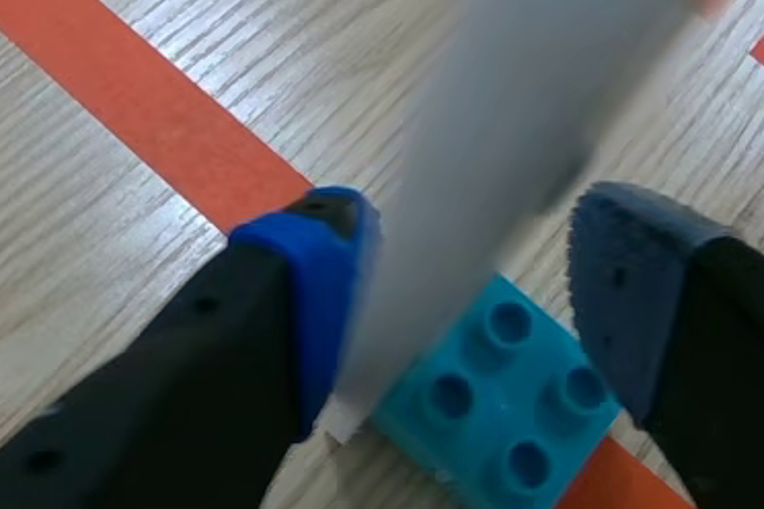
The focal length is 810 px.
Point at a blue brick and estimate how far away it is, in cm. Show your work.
Location: (493, 399)
Edges: (443, 483), (573, 337)
Apparent span = √((573 − 443)² + (483 − 337)²) = 195 px
Real span ≈ 3.3 cm
Distance from the camera = focal length × real span / apparent span = 810 × 3.3 / 195 = 13.7 cm
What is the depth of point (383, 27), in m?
0.186
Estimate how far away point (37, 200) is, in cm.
16.2
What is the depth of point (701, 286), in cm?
10.6
